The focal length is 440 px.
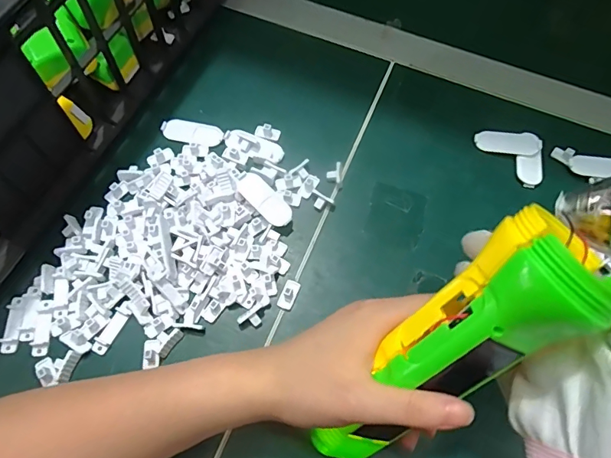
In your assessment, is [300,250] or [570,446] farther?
[300,250]

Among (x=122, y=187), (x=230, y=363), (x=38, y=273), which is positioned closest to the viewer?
(x=230, y=363)

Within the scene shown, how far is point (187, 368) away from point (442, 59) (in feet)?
1.150

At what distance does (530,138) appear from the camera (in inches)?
14.24

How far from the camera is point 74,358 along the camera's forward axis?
28.3 centimetres

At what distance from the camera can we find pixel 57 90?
0.292 metres

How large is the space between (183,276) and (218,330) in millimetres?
45

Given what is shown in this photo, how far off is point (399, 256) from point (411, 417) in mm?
149

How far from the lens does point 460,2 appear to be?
1.210 metres

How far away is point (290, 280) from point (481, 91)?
0.813 ft

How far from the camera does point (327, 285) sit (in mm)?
317

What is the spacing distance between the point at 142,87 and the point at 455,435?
35.2cm

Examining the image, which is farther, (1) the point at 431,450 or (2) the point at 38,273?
(2) the point at 38,273

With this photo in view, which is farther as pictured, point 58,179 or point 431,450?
point 58,179

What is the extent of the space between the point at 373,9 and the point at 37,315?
1.224 meters

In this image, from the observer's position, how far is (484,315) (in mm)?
183

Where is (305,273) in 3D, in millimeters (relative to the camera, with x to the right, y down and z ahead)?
(0, 32, 317)

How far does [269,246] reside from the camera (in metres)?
0.320

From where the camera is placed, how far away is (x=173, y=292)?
0.298 metres

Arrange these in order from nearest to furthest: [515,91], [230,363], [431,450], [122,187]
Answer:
[230,363], [431,450], [122,187], [515,91]

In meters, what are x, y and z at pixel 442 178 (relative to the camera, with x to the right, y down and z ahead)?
(0.110, -0.040, 0.354)

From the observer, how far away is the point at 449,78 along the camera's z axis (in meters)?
0.401

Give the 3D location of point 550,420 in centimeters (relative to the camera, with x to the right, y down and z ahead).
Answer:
(10.8, 8.5, 19.5)
